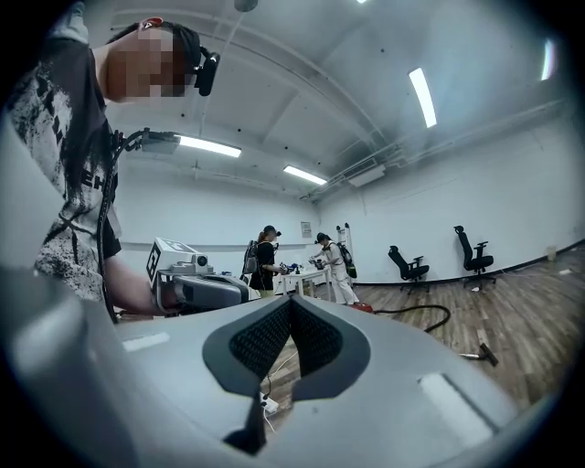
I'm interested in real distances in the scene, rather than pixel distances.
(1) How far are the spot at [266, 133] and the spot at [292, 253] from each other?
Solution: The direct distance between the spot at [266, 133] and the spot at [292, 253] works out to 320.7cm.
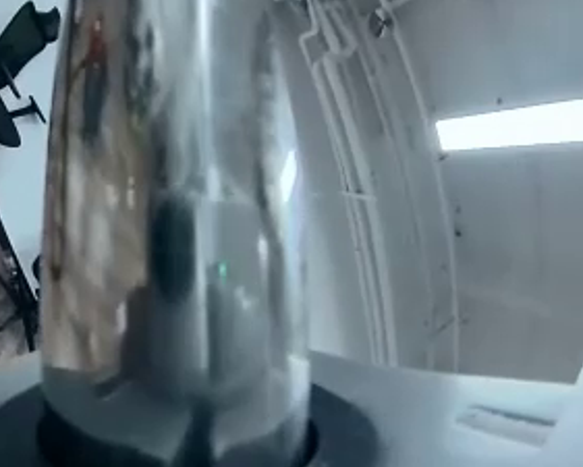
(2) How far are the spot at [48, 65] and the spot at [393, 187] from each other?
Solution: The direct distance between the spot at [48, 65] and the spot at [393, 187] works out to 314.7cm.
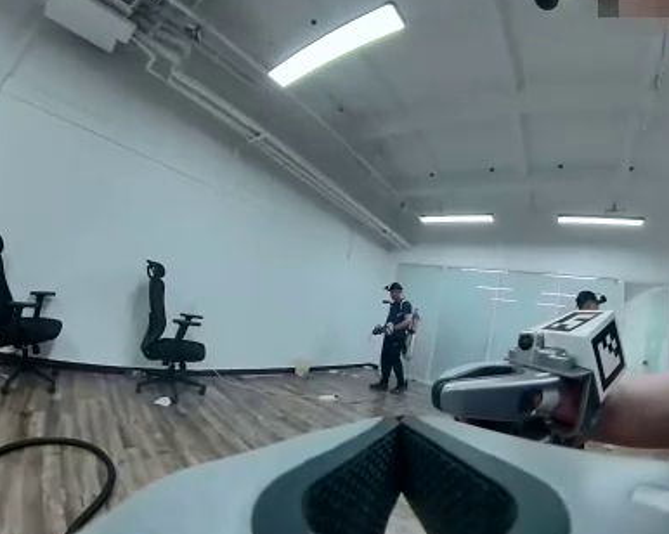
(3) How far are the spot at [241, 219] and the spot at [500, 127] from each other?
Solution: The direct distance between the spot at [241, 219] and the spot at [500, 127] works out to 354.9cm.
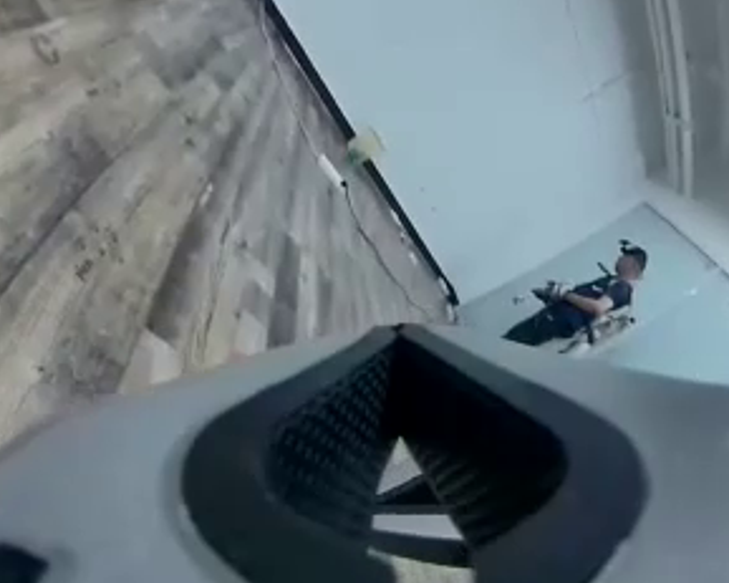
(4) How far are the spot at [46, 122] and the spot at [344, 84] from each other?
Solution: The direct distance between the spot at [46, 122] and the spot at [344, 84] works out to 248.7cm.
